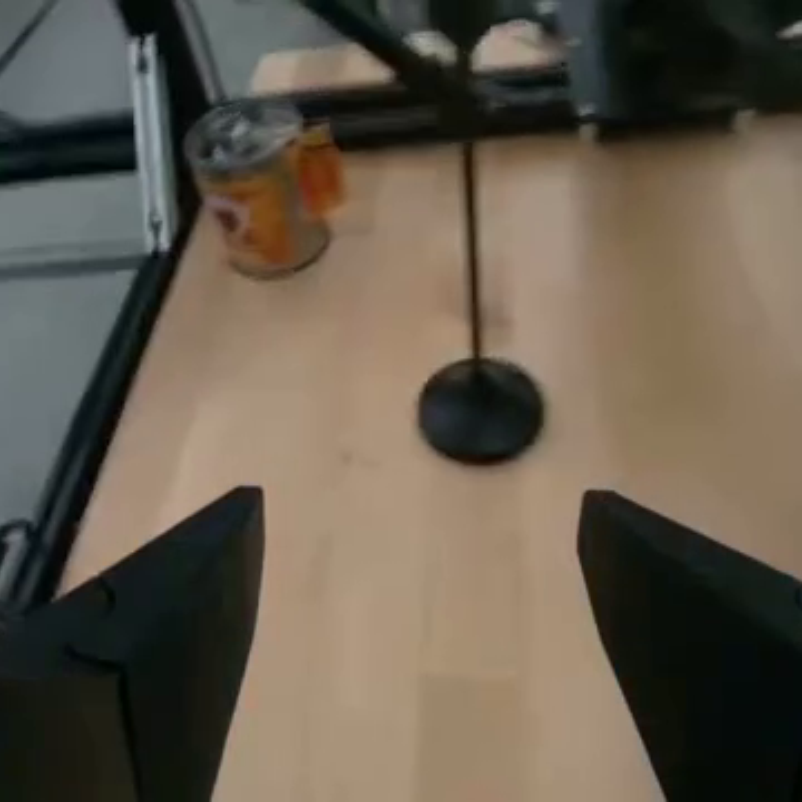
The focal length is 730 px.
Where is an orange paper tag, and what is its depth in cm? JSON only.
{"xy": [317, 154], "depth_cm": 44.5}
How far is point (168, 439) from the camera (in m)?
0.418
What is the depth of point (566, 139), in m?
0.538
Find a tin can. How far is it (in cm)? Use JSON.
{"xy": [243, 141], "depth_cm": 44.4}
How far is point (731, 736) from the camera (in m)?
0.070
